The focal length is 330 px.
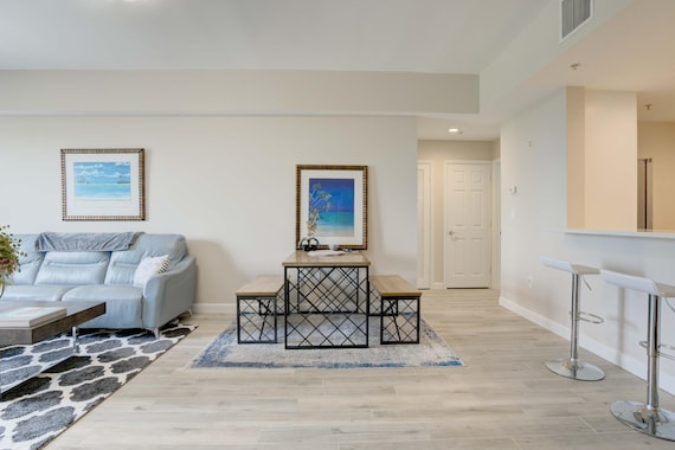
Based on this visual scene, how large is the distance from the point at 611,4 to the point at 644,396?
2510mm

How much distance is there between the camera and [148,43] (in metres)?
3.26

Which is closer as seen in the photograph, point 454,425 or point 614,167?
point 454,425

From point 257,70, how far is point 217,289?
263 cm

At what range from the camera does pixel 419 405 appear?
206cm

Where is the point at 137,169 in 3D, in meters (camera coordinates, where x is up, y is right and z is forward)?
(0.67, -2.39, 4.09)

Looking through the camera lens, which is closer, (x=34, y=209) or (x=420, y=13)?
(x=420, y=13)

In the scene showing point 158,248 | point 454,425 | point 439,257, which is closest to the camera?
point 454,425

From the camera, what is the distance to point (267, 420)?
1.95 meters

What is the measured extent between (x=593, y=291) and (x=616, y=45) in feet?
6.41

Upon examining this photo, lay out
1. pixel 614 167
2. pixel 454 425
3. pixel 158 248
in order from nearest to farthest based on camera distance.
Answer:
pixel 454 425 < pixel 614 167 < pixel 158 248

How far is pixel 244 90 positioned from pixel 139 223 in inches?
80.3

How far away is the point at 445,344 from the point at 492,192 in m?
3.18

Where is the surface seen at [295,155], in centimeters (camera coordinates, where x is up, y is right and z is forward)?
(85, -50, 407)

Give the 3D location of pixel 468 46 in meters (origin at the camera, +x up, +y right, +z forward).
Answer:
(1.75, 1.29, 3.19)

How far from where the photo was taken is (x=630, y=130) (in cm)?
322

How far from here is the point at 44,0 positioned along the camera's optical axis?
2.65 m

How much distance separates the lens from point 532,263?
12.0ft

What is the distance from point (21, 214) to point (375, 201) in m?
4.26

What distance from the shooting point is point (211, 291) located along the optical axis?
4143 mm

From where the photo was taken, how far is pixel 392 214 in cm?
406

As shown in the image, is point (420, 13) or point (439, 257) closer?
point (420, 13)

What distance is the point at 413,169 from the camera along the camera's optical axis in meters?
4.04
